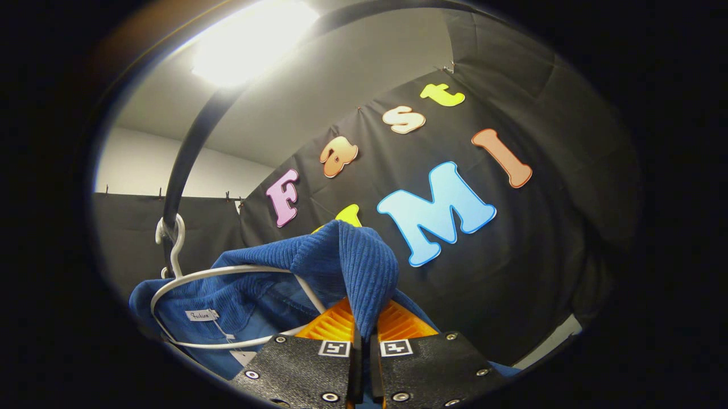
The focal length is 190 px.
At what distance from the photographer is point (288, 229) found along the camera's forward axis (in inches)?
35.25

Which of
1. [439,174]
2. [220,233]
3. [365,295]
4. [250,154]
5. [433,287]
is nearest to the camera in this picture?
[365,295]

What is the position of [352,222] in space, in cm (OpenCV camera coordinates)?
(-5.1, 6.3, 73.4)

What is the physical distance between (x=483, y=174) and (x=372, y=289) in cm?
62.8

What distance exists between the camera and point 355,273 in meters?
0.109

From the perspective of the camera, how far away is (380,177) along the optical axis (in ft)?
2.430

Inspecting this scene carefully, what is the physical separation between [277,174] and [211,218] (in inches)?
22.98

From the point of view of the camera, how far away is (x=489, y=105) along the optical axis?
59.0 centimetres

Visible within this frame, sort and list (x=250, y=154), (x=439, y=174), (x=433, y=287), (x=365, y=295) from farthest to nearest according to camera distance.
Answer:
(x=250, y=154), (x=439, y=174), (x=433, y=287), (x=365, y=295)

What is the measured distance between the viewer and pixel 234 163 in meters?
1.876

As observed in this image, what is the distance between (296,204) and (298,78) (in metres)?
1.606

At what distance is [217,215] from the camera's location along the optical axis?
3.068 feet

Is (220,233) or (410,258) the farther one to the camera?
(220,233)

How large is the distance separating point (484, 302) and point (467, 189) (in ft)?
1.398

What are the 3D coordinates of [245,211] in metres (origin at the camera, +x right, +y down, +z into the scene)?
(-0.891, 0.019, 1.139)

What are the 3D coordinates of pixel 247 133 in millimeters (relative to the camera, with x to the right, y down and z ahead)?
(-1464, -1067, 1724)

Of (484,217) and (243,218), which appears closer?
(484,217)

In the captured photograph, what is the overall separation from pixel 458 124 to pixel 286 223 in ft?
3.341

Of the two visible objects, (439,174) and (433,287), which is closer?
(433,287)

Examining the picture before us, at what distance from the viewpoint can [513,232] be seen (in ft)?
1.402

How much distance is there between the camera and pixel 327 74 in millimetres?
1390

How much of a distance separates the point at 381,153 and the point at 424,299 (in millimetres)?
687

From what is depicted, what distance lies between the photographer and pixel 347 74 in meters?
1.442
